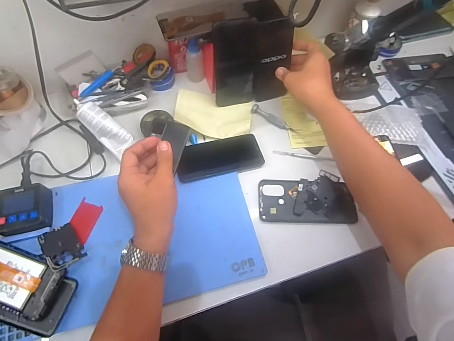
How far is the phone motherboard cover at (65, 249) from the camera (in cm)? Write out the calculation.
Edge pixels: (49, 231), (68, 266)
Real size across the line of sight ≈ 6.0 cm
Size in the image = sqrt((68 - 49)^2 + (266 - 231)^2) = 40 px
Focal length ≈ 280 px
Depth = focal length * real size / size in the image = 280 * 6.0 / 40 = 42.0 cm
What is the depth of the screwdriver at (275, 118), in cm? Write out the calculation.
Edge pixels: (251, 107), (296, 132)
Real size across the line of sight ≈ 10.3 cm
Size in the image = sqrt((296 - 251)^2 + (132 - 107)^2) = 51 px
Depth = focal length * real size / size in the image = 280 * 10.3 / 51 = 56.5 cm
